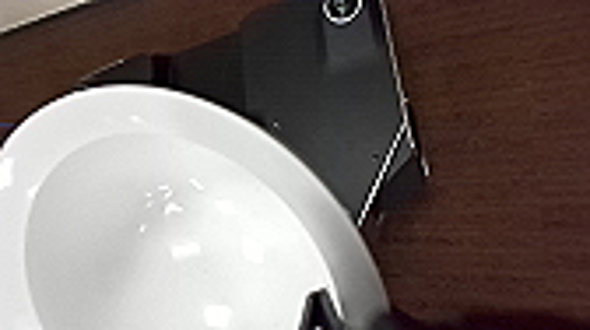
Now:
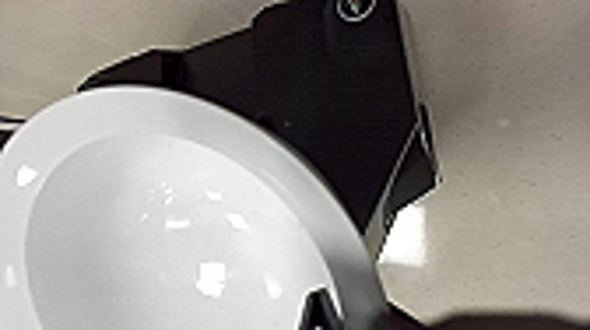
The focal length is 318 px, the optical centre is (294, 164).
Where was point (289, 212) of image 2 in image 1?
moved
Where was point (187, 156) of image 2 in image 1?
moved
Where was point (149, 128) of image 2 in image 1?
moved
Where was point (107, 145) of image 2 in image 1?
moved
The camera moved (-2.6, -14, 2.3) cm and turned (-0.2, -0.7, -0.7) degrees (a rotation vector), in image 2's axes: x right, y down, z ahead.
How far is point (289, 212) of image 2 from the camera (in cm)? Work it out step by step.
Match in image 1: it moved, so can't triangulate
Depth ≈ 15.2 cm
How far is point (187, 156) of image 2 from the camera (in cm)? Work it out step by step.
Match in image 1: it moved, so can't triangulate
Depth ≈ 15.9 cm
